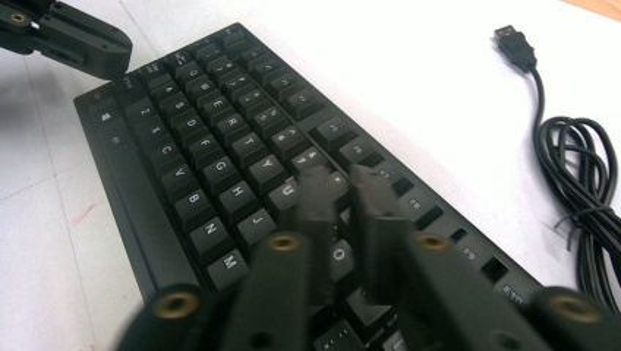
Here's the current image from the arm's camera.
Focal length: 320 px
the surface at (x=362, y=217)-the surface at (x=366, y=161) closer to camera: the surface at (x=362, y=217)
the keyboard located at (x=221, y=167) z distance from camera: 0.16 m
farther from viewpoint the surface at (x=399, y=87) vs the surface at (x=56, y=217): the surface at (x=399, y=87)
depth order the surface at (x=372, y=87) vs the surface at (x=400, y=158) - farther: the surface at (x=372, y=87)
